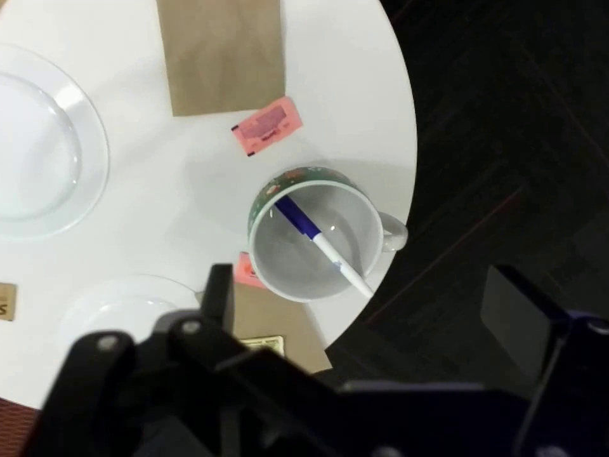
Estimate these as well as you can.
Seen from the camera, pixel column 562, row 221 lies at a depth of 139 cm.
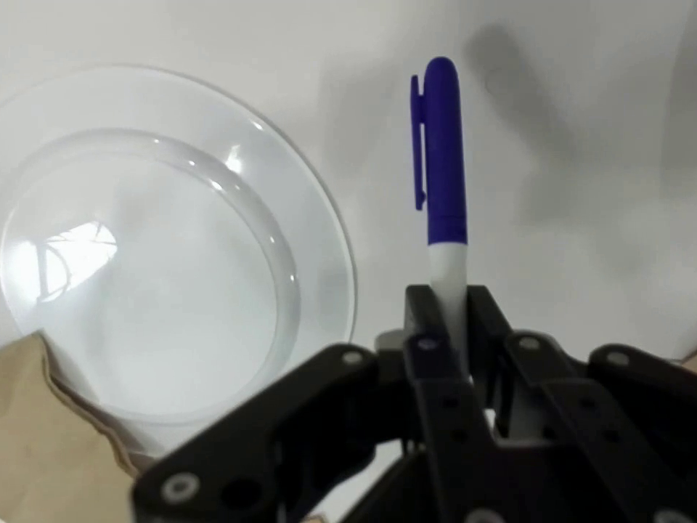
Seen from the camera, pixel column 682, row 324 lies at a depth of 22 cm.
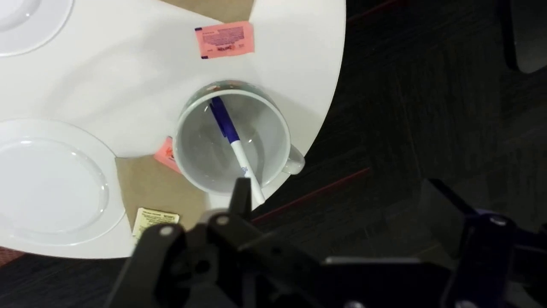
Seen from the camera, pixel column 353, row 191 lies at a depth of 136 cm.
